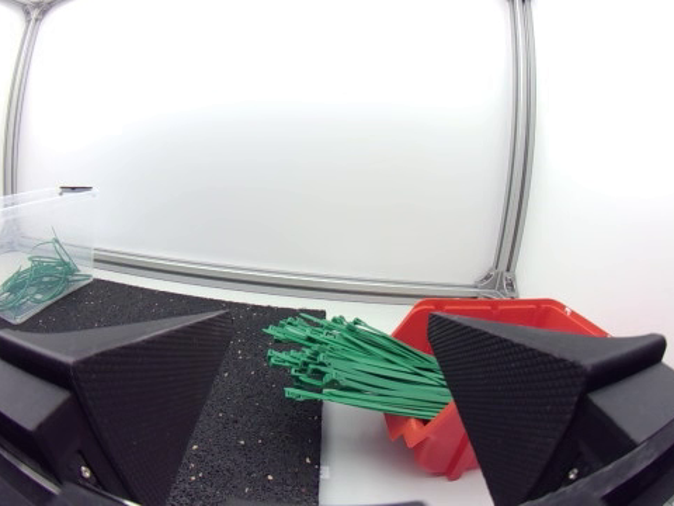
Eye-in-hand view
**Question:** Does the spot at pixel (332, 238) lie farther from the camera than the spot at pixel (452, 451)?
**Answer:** yes

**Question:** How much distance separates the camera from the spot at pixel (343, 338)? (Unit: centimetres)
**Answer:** 29.1 cm

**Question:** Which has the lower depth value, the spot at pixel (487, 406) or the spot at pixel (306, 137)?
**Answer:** the spot at pixel (487, 406)

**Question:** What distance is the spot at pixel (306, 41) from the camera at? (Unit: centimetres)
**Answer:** 52.2 cm

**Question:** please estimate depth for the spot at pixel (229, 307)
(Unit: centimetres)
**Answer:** 50.1 cm

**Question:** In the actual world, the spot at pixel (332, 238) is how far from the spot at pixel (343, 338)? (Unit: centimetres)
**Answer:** 35.6 cm

